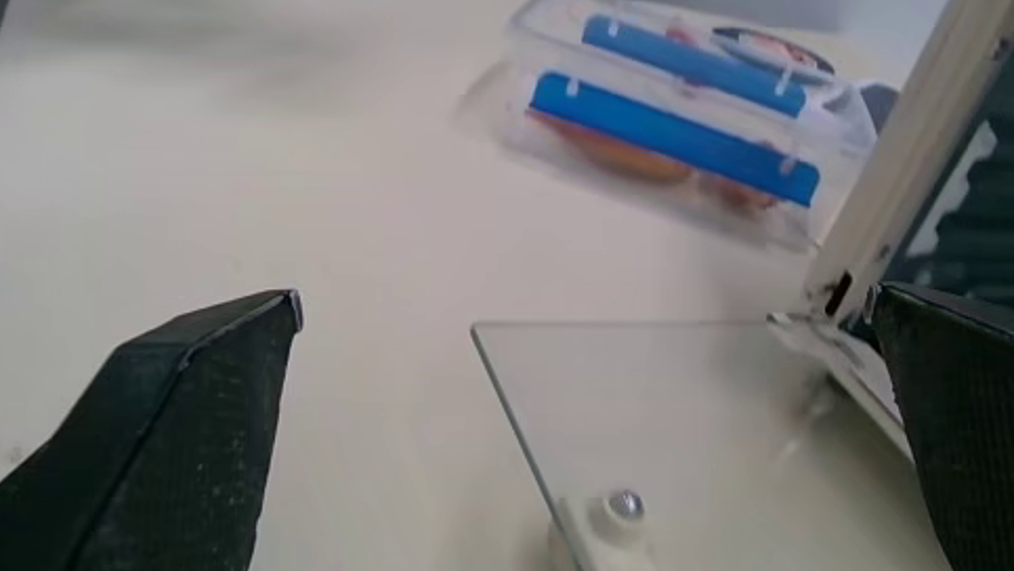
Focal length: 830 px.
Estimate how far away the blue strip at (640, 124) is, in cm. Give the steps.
Physical span ~ 14.8 cm
Opposite edges: (536, 86), (814, 187)
Apparent span = sqrt((814 - 536)**2 + (187 - 86)**2) = 296 px
Distance = focal length * physical span / apparent span = 830 * 14.8 / 296 = 41.5 cm
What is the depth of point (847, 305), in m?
0.311
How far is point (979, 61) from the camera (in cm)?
26.8
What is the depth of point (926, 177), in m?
0.289
